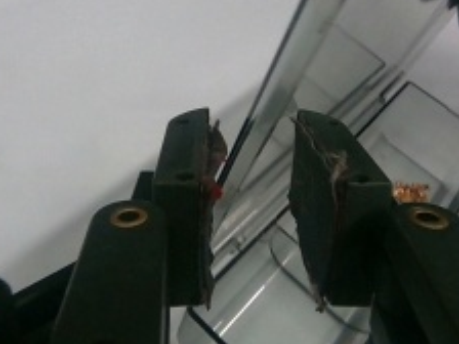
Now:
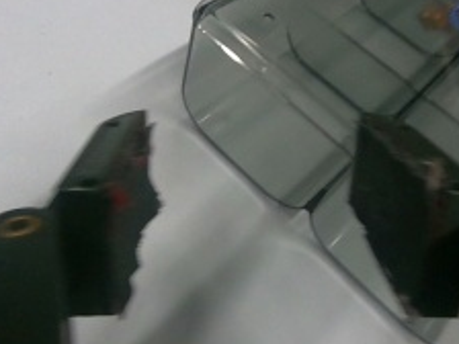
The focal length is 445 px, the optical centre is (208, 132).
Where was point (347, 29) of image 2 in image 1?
hidden
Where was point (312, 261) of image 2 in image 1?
out of view
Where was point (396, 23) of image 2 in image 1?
hidden
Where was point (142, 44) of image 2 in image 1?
hidden
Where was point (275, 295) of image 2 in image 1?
out of view
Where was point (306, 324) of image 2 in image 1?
out of view
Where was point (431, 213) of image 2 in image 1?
on the gripper
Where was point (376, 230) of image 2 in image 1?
on the gripper
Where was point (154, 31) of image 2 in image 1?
hidden
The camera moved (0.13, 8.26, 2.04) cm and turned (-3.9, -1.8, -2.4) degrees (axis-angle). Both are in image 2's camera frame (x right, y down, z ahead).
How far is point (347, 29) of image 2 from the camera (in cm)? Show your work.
Same point in image 1: hidden, so can't triangulate
Depth ≈ 21.0 cm
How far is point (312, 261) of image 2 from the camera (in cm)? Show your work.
Same point in image 1: out of view, so can't triangulate
Depth ≈ 14.3 cm
